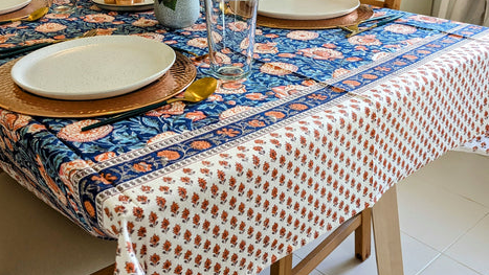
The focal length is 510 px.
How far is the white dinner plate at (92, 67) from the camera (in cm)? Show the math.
Edge pixels: (11, 73), (175, 60)
Physical size ≈ 29.6 cm
Size in the image = sqrt((175 - 11)^2 + (73 - 60)^2) = 165 px
Distance from the camera = focal length * physical size / size in the image = 510 * 29.6 / 165 = 91.5 cm
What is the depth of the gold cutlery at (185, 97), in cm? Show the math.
Edge pixels: (83, 131), (213, 77)
Physical size ≈ 22.5 cm
Size in the image = sqrt((213 - 83)^2 + (131 - 77)^2) = 141 px
Distance from the camera = focal length * physical size / size in the image = 510 * 22.5 / 141 = 81.4 cm
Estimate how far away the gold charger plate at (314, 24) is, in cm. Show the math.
Edge pixels: (256, 24), (373, 14)
Physical size ≈ 27.9 cm
Size in the image = sqrt((373 - 256)^2 + (24 - 14)^2) = 117 px
Distance from the camera = focal length * physical size / size in the image = 510 * 27.9 / 117 = 121.6 cm
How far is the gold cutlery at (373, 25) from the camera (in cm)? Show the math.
Edge pixels: (344, 33), (399, 14)
Physical size ≈ 13.6 cm
Size in the image = sqrt((399 - 344)^2 + (33 - 14)^2) = 58 px
Distance from the camera = focal length * physical size / size in the image = 510 * 13.6 / 58 = 119.6 cm
